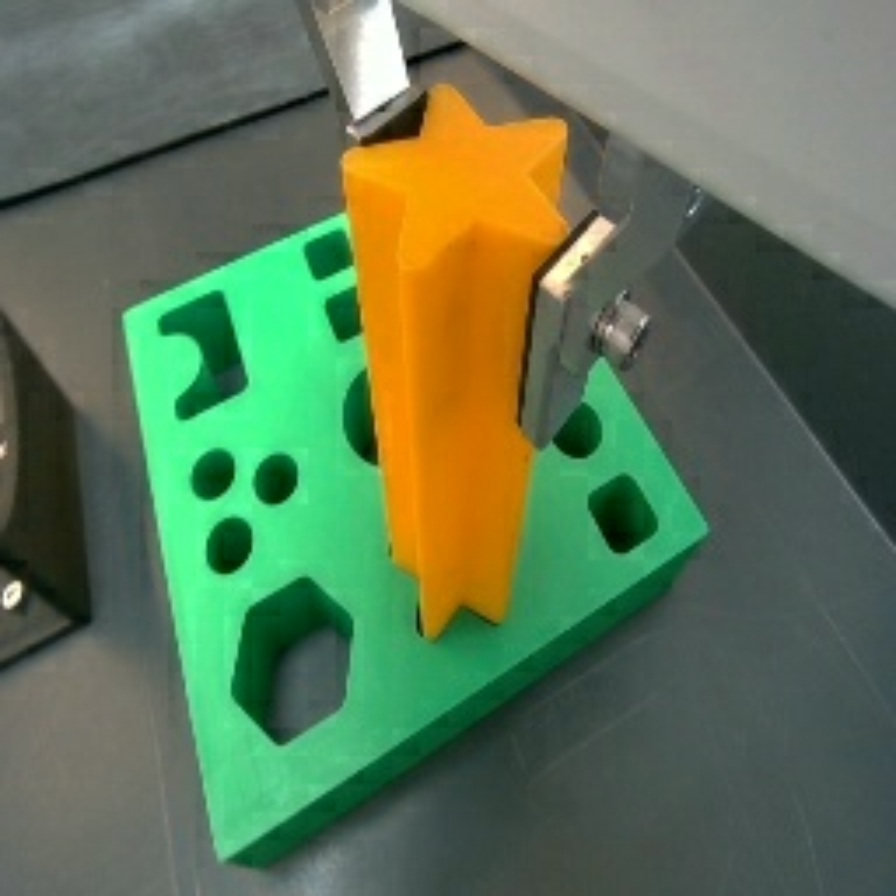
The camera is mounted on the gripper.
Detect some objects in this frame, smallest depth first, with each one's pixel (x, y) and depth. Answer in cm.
black metal device: [43, 565]; 25.9 cm
green shape sorter board: [250, 383]; 28.8 cm

